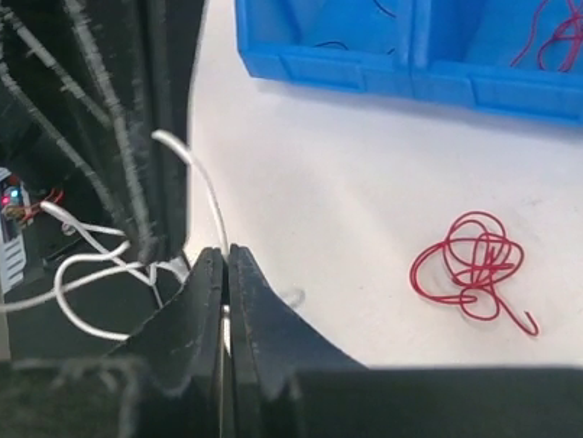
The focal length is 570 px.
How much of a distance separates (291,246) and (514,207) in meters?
0.153

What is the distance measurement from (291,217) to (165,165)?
300mm

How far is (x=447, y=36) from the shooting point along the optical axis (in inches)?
16.28

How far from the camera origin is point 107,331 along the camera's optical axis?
0.426m

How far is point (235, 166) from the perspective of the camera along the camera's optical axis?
0.481 meters

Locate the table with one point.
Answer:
(376, 198)

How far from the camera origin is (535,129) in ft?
1.358

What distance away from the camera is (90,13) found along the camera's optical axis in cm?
12.0

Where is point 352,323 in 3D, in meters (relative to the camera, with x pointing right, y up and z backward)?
(0.039, -0.068, -0.380)

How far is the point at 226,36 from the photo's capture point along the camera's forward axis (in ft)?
1.893

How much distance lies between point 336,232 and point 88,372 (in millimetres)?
388

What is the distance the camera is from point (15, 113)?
1.404ft

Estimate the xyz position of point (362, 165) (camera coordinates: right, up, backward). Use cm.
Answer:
(5.4, 4.2, -44.2)

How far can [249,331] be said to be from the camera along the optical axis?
0.090m

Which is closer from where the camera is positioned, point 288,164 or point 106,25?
point 106,25

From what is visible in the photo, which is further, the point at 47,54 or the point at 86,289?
the point at 86,289

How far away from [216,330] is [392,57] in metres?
0.351

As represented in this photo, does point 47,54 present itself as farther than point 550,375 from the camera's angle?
Yes

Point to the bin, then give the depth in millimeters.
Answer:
(346, 55), 428 millimeters
